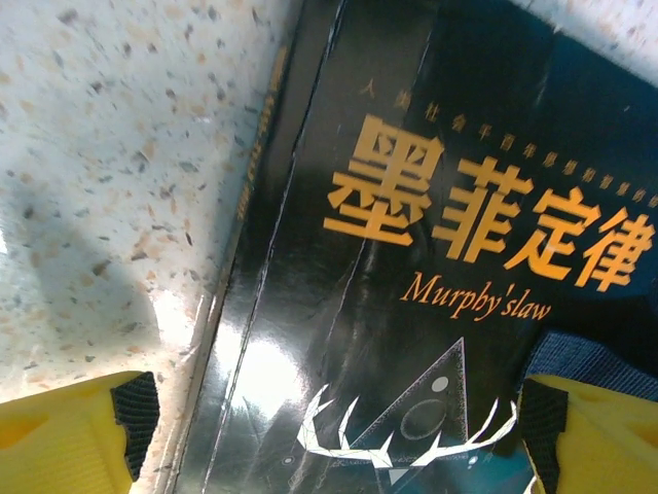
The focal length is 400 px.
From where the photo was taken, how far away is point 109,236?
0.090 metres

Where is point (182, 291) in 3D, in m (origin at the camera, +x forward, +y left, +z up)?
(0.100, 0.037, -0.011)

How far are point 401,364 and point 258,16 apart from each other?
98 millimetres

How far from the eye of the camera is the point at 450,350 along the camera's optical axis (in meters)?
0.124

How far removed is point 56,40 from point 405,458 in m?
0.149

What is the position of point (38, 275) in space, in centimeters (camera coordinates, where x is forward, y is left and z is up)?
(8.8, 6.4, -0.6)

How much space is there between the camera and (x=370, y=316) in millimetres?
108

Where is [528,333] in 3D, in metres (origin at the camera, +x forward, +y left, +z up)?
(0.133, -0.067, -0.029)

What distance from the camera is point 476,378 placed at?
0.133 metres

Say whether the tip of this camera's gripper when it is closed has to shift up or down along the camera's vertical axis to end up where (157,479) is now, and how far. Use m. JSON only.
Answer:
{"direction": "down", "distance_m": 0.035}

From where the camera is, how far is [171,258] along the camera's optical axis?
0.097m

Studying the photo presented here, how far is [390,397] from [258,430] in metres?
0.040

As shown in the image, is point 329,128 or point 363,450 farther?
point 363,450

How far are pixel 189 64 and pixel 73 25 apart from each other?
0.021 metres

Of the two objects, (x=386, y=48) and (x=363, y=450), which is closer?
(x=386, y=48)

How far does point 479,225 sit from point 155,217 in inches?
3.27

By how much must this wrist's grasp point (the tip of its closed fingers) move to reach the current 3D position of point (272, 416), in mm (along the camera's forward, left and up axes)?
(18, 17, -13)

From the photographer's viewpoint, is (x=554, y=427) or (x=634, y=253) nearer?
(x=554, y=427)

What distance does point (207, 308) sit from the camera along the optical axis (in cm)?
10.4

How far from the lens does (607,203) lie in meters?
0.123

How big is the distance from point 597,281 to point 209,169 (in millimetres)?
130

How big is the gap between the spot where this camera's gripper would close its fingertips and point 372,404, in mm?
34

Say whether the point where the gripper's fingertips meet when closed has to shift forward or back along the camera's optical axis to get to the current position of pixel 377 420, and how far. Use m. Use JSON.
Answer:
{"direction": "forward", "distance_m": 0.032}

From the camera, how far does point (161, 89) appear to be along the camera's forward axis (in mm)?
83

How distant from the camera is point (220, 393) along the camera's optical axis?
0.103 m
